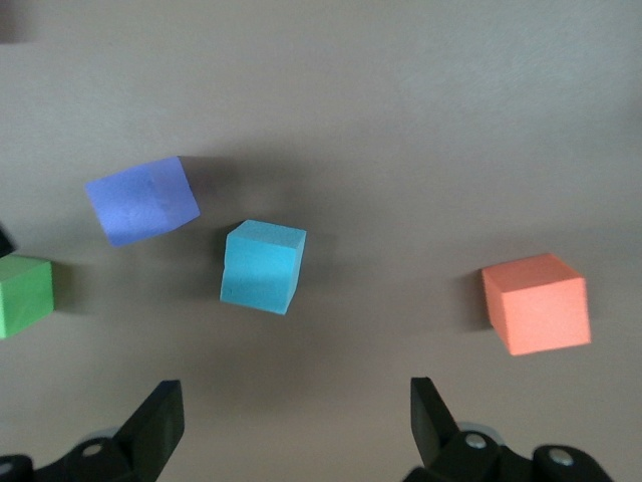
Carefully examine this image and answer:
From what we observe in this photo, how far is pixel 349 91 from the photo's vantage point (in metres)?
0.330

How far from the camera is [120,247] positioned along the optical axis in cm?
39.8

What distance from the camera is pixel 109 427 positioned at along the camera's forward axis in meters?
0.469

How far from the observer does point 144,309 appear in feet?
1.364

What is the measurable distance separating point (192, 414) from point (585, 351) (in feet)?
1.400

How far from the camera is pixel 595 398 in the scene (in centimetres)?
39.1

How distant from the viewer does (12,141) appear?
1.227 feet

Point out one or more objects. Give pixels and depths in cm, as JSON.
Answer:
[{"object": "orange block", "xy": [535, 303], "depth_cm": 30.9}]

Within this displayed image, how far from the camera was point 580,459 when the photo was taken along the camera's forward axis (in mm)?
94

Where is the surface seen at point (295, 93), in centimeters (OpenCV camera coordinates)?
(-2.4, -12.8, 33.5)

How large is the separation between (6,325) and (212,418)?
22.8 centimetres

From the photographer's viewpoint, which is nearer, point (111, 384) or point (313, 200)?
point (313, 200)

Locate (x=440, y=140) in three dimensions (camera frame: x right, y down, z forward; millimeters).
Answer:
(101, -88, 334)

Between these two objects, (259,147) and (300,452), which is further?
(300,452)

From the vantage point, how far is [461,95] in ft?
1.056

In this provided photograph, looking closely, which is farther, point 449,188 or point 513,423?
point 513,423

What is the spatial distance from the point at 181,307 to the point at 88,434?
227 mm

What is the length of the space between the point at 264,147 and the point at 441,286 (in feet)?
0.696
